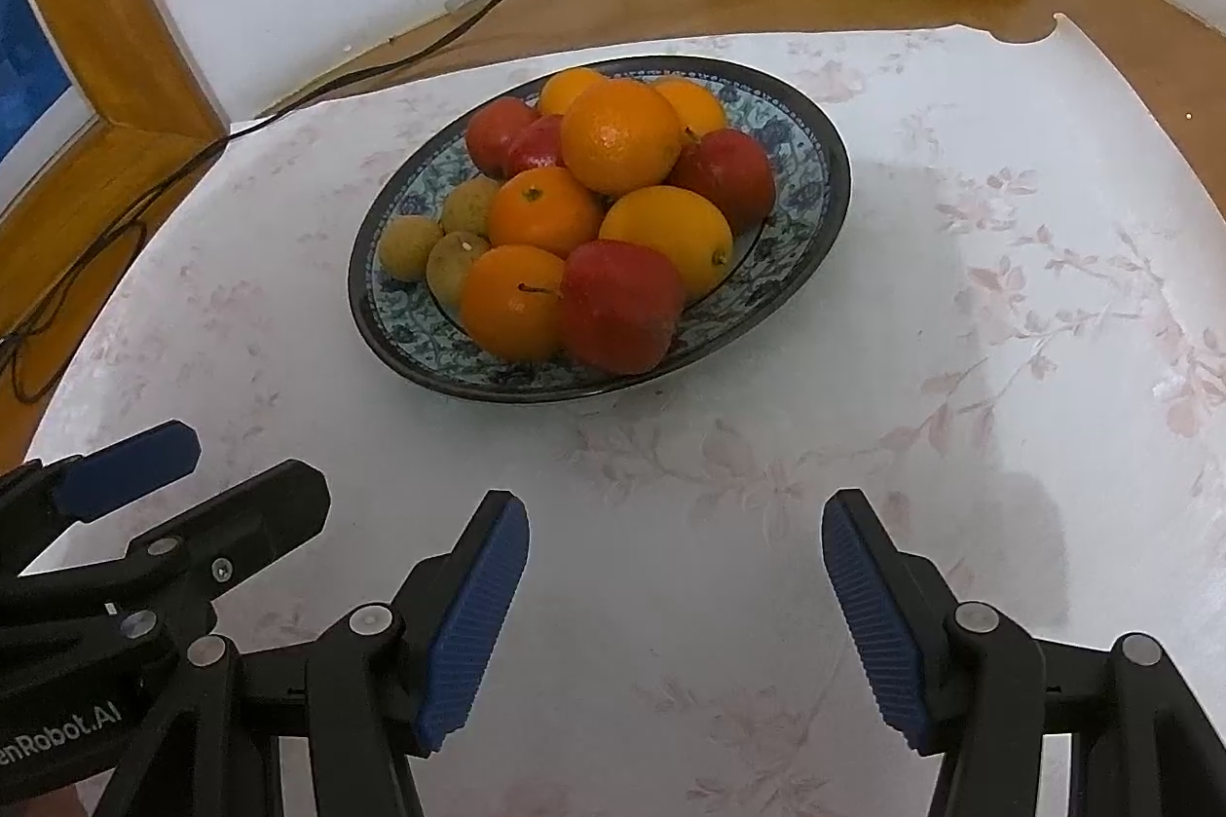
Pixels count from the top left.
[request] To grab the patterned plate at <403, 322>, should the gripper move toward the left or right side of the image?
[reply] left
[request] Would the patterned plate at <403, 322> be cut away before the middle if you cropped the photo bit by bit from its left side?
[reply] yes
